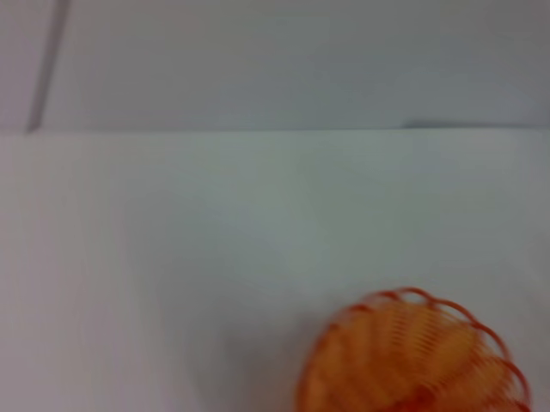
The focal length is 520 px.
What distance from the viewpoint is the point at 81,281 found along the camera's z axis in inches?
11.97

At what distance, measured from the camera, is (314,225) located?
421 millimetres

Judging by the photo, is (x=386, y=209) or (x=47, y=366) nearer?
(x=47, y=366)

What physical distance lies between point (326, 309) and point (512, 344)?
0.18 m

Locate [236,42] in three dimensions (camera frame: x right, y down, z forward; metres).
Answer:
(-0.022, -0.116, 0.366)

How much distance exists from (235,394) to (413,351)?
130 mm

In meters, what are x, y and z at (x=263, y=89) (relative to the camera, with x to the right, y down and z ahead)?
(-0.005, -0.096, 0.422)

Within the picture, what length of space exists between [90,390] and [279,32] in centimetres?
26.3

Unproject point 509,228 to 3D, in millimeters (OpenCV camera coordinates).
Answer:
(250, 21, 551)

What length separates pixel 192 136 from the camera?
1.396 ft

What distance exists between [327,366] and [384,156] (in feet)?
0.92

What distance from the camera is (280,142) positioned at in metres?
0.47

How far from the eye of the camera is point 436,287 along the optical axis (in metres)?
0.44

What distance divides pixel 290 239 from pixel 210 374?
0.429 ft

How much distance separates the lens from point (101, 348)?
0.28 meters

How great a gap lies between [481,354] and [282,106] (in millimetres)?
249

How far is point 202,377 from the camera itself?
0.30 m

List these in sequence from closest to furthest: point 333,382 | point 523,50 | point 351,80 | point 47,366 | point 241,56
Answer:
1. point 47,366
2. point 333,382
3. point 241,56
4. point 351,80
5. point 523,50

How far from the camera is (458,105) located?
1.954ft

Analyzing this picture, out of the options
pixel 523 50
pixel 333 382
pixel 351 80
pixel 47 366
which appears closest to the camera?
pixel 47 366

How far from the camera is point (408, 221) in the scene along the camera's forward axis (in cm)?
48.1
